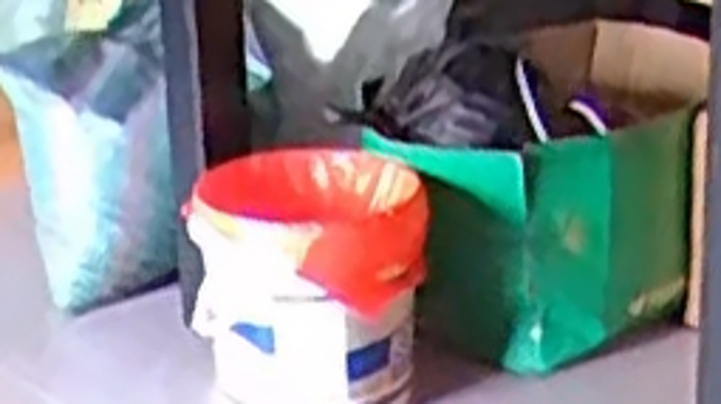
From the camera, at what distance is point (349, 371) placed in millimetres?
1861

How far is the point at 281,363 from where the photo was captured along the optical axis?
1.875 metres

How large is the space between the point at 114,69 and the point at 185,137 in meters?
0.220

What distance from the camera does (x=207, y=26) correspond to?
1.944 meters

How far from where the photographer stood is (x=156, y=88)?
2113 millimetres

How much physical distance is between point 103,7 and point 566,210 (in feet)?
3.311

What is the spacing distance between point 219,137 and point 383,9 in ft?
1.158

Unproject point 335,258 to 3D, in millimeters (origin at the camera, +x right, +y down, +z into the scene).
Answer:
(-27, 60, 1775)

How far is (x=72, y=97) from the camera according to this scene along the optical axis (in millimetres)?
2182

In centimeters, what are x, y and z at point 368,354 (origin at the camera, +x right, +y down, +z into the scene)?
(1.0, 16.9, 184.8)

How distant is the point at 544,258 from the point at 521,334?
0.104 m

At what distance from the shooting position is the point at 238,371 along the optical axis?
1890 millimetres

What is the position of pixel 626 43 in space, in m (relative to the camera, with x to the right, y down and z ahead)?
(0.358, -0.214, 2.223)

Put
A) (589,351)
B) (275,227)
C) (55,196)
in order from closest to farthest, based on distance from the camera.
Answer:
(275,227) → (589,351) → (55,196)

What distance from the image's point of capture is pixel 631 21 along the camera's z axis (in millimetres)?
2215

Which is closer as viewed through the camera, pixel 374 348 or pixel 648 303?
pixel 374 348

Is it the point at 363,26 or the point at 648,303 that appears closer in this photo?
the point at 648,303

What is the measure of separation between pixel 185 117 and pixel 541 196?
44.9cm

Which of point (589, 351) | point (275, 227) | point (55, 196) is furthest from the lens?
point (55, 196)

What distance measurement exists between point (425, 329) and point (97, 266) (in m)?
0.445

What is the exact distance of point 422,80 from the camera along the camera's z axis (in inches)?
77.84

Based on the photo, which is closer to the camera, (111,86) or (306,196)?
(306,196)

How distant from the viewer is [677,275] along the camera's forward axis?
2026 millimetres
